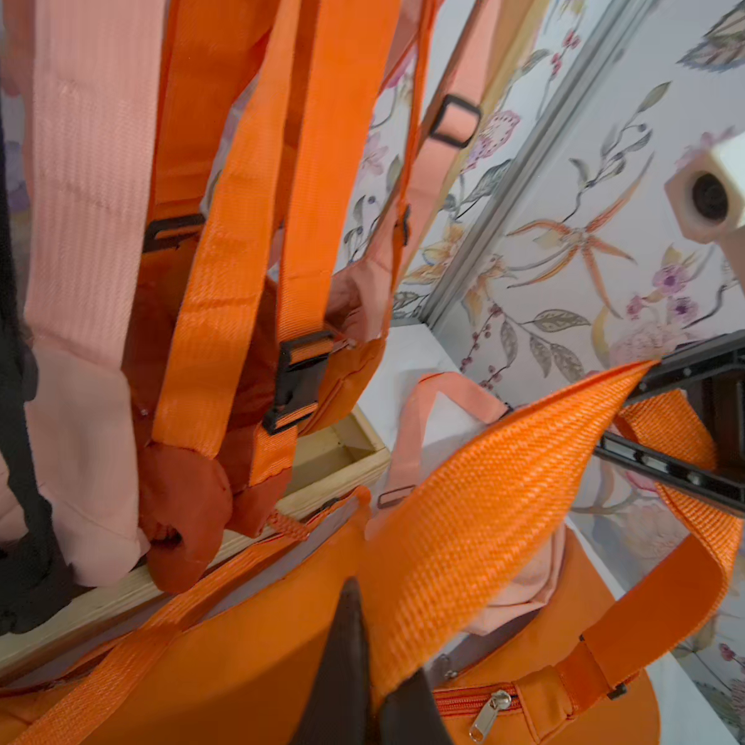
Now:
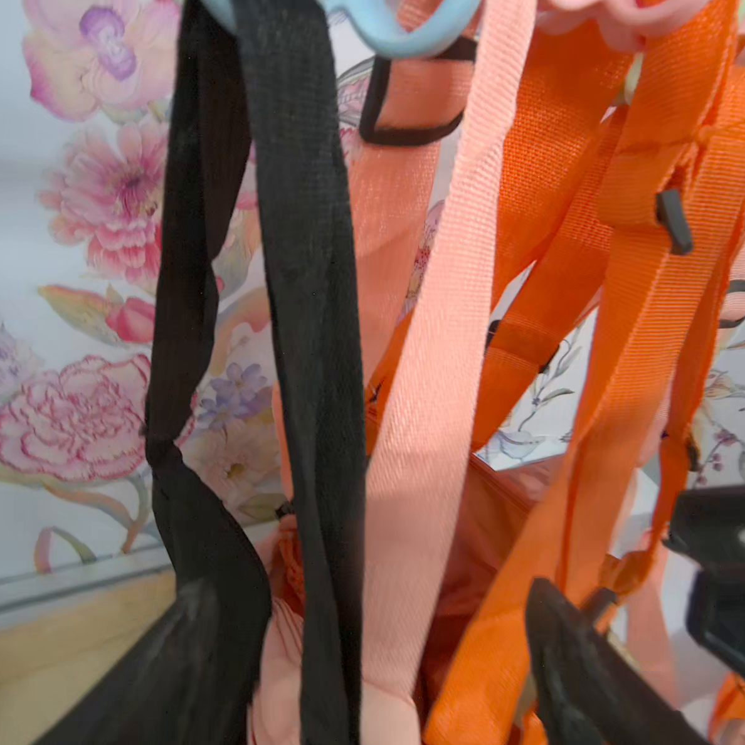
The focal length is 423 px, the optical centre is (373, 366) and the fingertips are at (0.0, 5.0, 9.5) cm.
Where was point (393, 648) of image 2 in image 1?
[86, 310]
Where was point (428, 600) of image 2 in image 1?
[127, 273]
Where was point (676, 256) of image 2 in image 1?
out of view
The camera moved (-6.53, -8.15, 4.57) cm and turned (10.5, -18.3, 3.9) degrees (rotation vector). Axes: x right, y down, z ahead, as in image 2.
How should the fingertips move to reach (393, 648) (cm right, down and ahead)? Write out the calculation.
Match in image 1: (86, 310)
Lens distortion: small, but non-square pixels can throw off triangulation
Estimated depth ≈ 16.2 cm
Right of the camera ≈ 0.8 cm
Down from the camera ≈ 10.2 cm
Offset = (right, down, depth) - fingertips = (0.8, 10.2, 16.2) - (0.0, 5.0, 9.5) = (0.8, 5.2, 6.7) cm
Would closing now pinch that exact spot? no
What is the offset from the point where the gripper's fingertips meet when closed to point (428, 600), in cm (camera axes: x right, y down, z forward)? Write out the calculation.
Match in image 1: (127, 273)
Lens distortion: small, but non-square pixels can throw off triangulation
Estimated depth ≈ 15.8 cm
Right of the camera ≈ 2.1 cm
Down from the camera ≈ 8.2 cm
Offset = (right, down, depth) - fingertips = (2.1, 8.2, 15.8) - (0.0, 5.0, 9.5) = (2.1, 3.2, 6.3) cm
Would closing now pinch that exact spot? no
